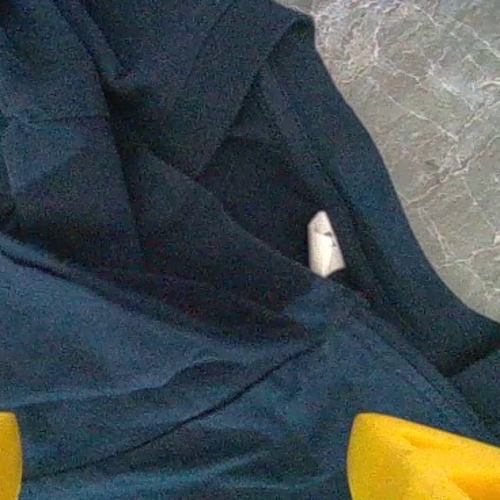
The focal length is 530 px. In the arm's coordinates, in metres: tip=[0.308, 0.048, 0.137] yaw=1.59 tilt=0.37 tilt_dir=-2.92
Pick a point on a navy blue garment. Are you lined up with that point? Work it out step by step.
Navy blue garment: pixel (53, 234)
Spot straight below the gripper: (208, 309)
Gap right in the picture ≈ -0.055 m
Gap up in the picture ≈ 0.029 m
Picture right, in the arm's axes = (cos(yaw), sin(yaw)) = (cos(1.59), sin(1.59)) = (-0.019, 1.000)
Picture up, in the arm's axes = (-sin(yaw), cos(yaw)) = (-1.000, -0.019)
Move = gap right * picture right + gap up * picture up = -0.055 * (-0.019, 1.000) + 0.029 * (-1.000, -0.019) = (-0.028, -0.056) m
Target = tip + move = (0.308, 0.048) + (-0.028, -0.056) = (0.280, -0.008) m
Length of the move = sqrt((-0.028)^2 + (-0.056)^2) = 0.063 m
Lined up (within 0.02 m)? 0.063 >= 0.02, so no
